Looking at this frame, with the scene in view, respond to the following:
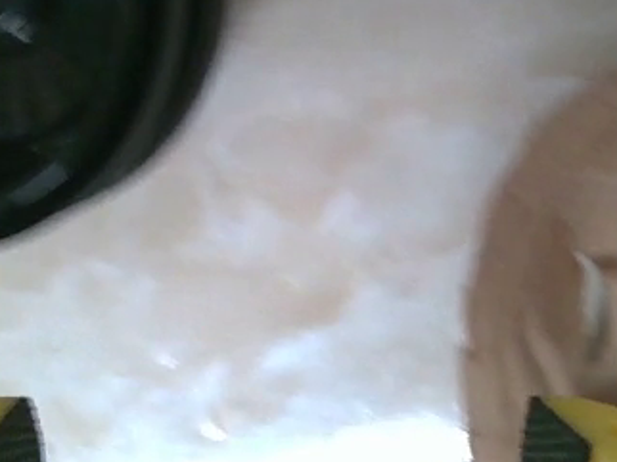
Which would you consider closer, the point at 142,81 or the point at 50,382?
the point at 142,81

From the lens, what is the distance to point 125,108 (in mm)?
116

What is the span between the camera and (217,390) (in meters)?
0.179

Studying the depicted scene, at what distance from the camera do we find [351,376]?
173 millimetres

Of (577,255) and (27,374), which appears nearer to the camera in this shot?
(577,255)

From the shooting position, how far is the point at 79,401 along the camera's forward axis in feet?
0.608

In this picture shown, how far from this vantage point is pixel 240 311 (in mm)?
173

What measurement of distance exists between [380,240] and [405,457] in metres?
0.051

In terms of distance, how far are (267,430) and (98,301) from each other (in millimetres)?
49

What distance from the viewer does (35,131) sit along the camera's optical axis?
0.138 metres

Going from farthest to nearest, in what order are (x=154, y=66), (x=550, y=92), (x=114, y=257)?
(x=114, y=257)
(x=550, y=92)
(x=154, y=66)

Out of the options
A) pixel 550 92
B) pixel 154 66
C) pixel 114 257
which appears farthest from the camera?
pixel 114 257

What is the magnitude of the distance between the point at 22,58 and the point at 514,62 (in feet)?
0.312

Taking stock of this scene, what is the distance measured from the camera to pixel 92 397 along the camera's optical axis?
0.185 metres

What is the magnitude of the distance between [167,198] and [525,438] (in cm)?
9.8

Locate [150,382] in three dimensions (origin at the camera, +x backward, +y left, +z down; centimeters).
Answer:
(-18.1, 3.7, 3.5)

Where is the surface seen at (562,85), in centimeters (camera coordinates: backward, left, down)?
(-15.0, -5.1, -2.9)

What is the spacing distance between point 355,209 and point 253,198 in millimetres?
22

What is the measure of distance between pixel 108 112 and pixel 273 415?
9.0 centimetres

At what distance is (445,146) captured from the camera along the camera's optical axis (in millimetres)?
156

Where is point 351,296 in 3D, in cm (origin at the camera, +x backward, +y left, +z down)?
(-16.8, -0.9, 1.4)

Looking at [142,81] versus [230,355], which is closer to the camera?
[142,81]

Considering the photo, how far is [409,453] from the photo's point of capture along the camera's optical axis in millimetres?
176
